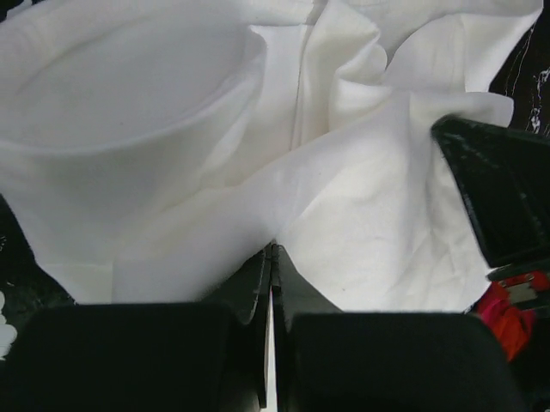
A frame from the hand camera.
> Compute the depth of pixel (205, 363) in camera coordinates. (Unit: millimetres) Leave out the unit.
33
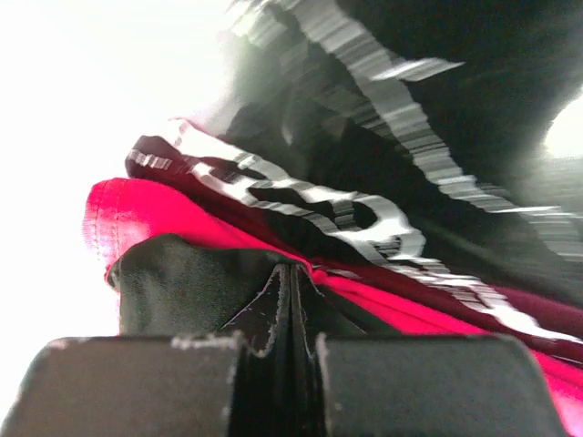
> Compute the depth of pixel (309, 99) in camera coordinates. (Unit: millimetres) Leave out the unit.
78
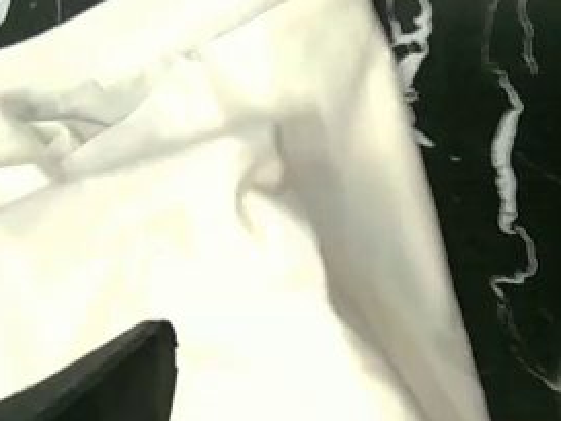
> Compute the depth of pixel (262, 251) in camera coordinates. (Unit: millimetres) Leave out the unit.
283
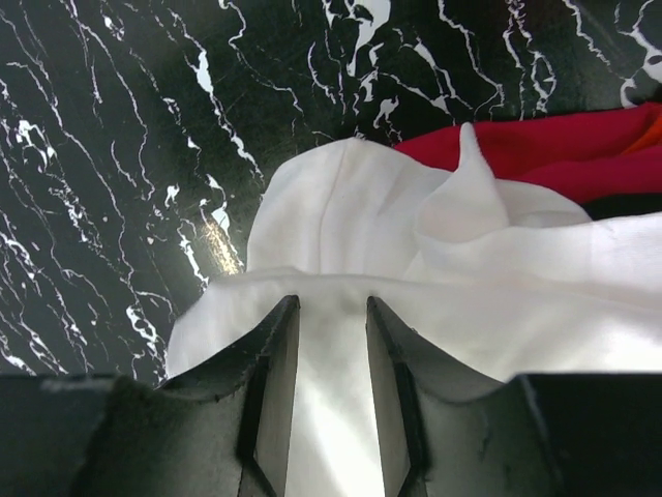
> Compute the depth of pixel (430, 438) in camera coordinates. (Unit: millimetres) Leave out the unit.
52
